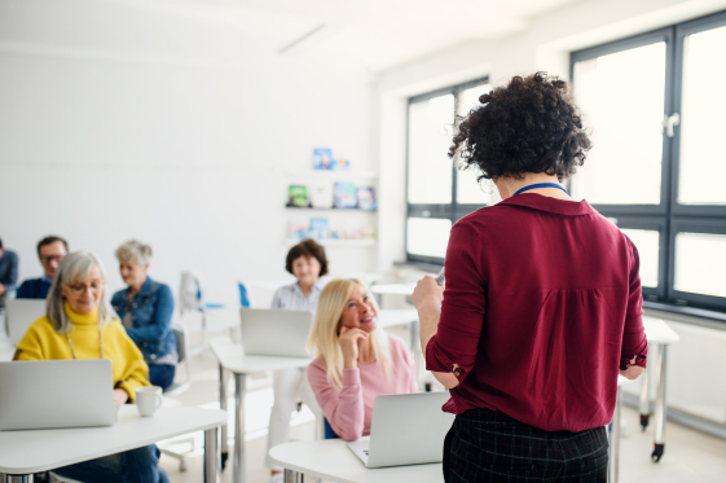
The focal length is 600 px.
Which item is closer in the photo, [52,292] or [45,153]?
[52,292]

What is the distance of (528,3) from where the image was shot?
457 cm

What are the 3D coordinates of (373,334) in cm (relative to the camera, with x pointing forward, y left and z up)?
(219, -4, -34)

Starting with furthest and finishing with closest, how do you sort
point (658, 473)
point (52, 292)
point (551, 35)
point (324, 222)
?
point (324, 222) > point (551, 35) > point (658, 473) > point (52, 292)

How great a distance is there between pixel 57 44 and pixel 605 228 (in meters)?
6.06

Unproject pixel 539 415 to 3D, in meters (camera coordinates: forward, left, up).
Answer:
(1.07, -0.31, -0.31)

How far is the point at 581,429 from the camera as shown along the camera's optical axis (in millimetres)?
1108

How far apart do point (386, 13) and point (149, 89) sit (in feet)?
9.62

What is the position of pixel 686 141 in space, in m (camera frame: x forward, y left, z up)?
(4.14, -2.23, 0.69)

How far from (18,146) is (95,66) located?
1080mm

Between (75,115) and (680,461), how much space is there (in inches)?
231

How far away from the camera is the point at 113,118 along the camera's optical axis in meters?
6.11

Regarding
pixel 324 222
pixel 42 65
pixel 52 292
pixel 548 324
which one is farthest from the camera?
pixel 324 222

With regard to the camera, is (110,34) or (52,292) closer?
(52,292)

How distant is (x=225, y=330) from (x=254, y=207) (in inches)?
56.0

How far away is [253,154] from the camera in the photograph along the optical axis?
673cm

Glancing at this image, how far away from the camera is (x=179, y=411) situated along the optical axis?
6.71 ft

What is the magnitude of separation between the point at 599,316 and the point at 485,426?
293 millimetres

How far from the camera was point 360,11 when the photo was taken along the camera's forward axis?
451 cm

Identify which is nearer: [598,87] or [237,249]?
[598,87]

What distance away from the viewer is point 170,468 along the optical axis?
313cm

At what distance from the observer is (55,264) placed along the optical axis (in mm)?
3702

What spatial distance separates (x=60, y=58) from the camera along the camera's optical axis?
5907mm
